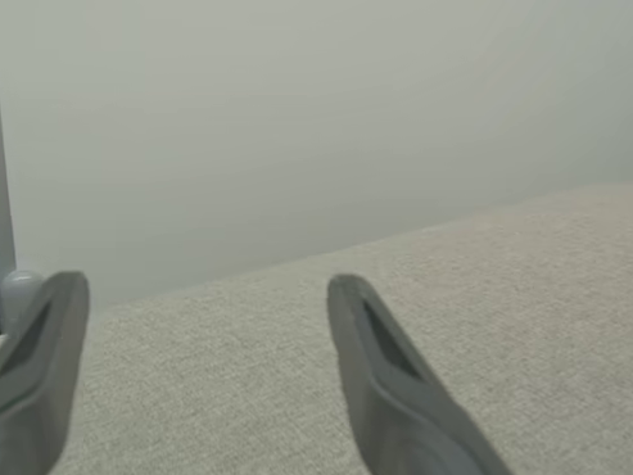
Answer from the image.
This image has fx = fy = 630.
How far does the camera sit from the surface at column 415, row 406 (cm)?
8.0 centimetres
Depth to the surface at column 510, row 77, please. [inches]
32.6 inches
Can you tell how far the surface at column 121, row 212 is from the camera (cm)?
58.3 centimetres
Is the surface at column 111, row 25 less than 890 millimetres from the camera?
yes
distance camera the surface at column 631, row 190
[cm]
52.8 centimetres
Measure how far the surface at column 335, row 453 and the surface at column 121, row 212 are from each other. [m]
0.428 metres
